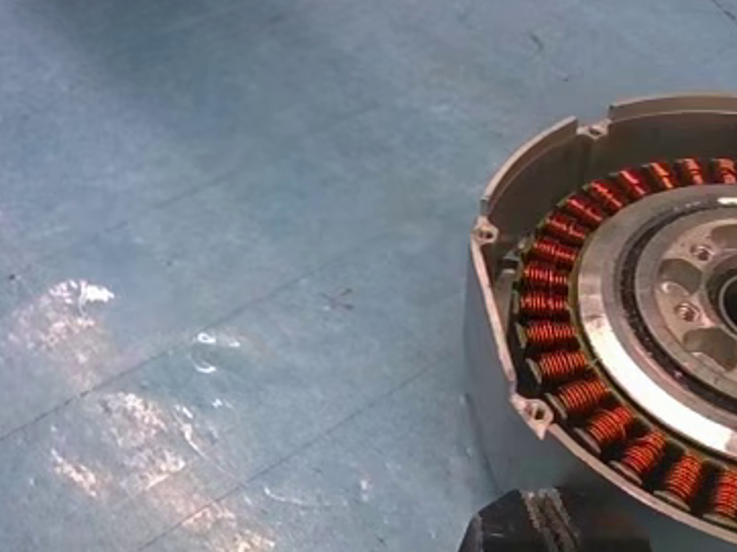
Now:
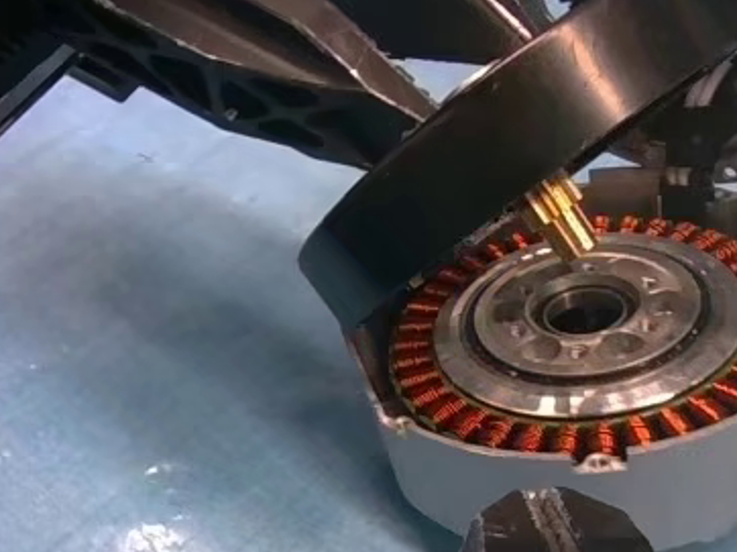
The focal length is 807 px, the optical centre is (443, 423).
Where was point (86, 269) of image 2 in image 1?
[154, 84]
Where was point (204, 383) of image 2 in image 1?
[273, 250]
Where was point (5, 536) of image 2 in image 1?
[7, 379]
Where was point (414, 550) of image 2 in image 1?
hidden
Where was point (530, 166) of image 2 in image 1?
moved
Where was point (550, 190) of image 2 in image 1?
moved
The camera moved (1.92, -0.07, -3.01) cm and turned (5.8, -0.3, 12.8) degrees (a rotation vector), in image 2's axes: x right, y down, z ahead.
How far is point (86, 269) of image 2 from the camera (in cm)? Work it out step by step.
Match in image 1: (154, 84)
Lens distortion: small
Without the rotation = (154, 84) rotated by (-5.8, 0.3, -12.8) degrees = (111, 245)
Shift in x = 111 − 86 = 25 px
Pixels from centre = 111 − 443 = -332 px
Depth = (focal length × move right − pixels from centre × move ahead) ÷ shift = (807 × 1.92 − (-332) × (-3.01)) ÷ 25 = (1549.44 − 999.32) ÷ 25 = 550.12 ÷ 25 = 22.0 cm
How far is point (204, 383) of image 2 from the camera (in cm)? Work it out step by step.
Match in image 1: (273, 250)
Lens distortion: small
Without the rotation = (273, 250) rotated by (-5.8, 0.3, -12.8) degrees = (255, 374)
Shift in x = 255 − 204 = 51 px
Pixels from centre = 255 − 443 = -188 px
Depth = (focal length × move right − pixels from centre × move ahead) ÷ shift = (807 × 1.92 − (-188) × (-3.01)) ÷ 51 = (1549.44 − 565.88) ÷ 51 = 983.56 ÷ 51 = 19.3 cm
